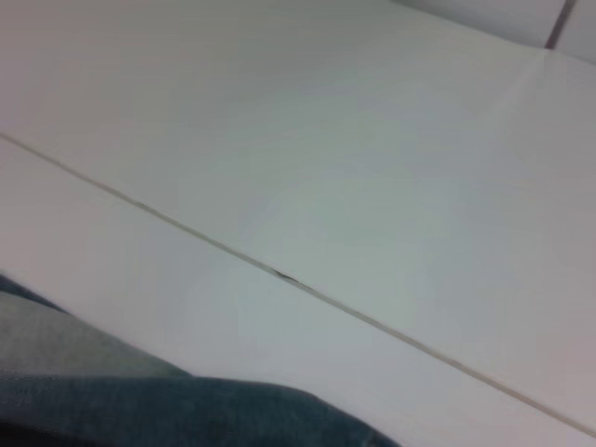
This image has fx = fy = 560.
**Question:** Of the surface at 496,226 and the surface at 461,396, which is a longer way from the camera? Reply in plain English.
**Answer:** Looking at the surface at 496,226 and the surface at 461,396, the one further back is the surface at 496,226.

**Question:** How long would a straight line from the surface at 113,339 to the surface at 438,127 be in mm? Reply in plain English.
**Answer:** The straight-line distance between the surface at 113,339 and the surface at 438,127 is 378 mm.

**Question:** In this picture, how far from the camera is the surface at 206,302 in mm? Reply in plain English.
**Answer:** The distance between the camera and the surface at 206,302 comes out to 333 mm.

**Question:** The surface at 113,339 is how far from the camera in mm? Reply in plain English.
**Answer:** Measured from the camera, the surface at 113,339 is 296 mm away.

